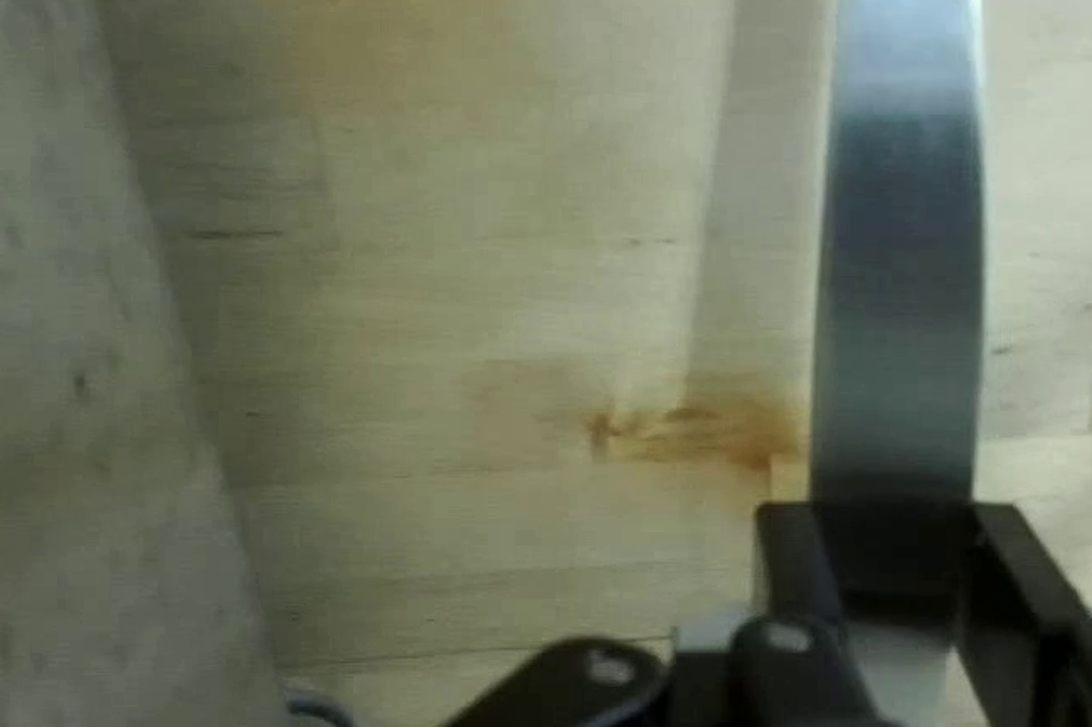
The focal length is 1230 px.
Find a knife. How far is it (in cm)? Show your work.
Pixel: (897, 214)
Edge pixels: (818, 282), (985, 289)
Size in the image = sqrt((985 - 818)^2 + (289 - 282)^2) = 167 px
Actual size: about 2.0 cm
Distance = focal length * actual size / size in the image = 1230 * 2.0 / 167 = 14.7 cm
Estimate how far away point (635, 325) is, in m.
0.23
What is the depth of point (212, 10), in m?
0.20
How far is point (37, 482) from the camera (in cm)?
12.9
